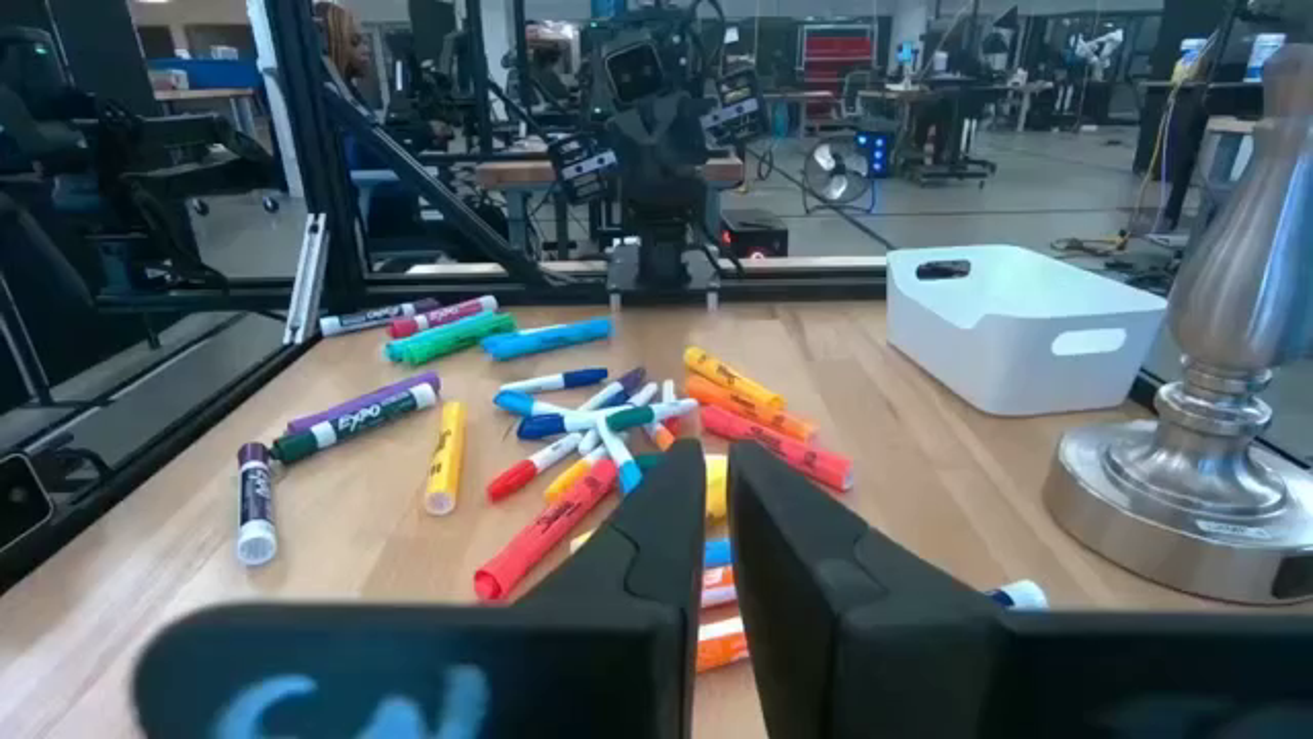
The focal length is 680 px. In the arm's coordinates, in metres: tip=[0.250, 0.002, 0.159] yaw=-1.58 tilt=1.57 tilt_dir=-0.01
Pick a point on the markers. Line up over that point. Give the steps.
Markers: at (598, 419)
Going straight down, the gripper lands: below the image
Offset right in the image ≈ -0.051 m
Offset up in the image ≈ 0.322 m
Image right, in the arm's axes = (cos(yaw), sin(yaw)) = (cos(-1.58), sin(-1.58)) = (-0.009, -1.000)
Image up, in the arm's axes = (-sin(yaw), cos(yaw)) = (1.000, -0.009)
Move = offset right × image right + offset up × image up = -0.051 × (-0.009, -1.000) + 0.322 × (1.000, -0.009) = (0.322, 0.048) m
Target = tip + move = (0.250, 0.002) + (0.322, 0.048) = (0.572, 0.050) m
Distance to move = √(0.322² + 0.048²) = 0.326 m
Already lined up (within 0.02 m)? 0.326 ≥ 0.02, so no
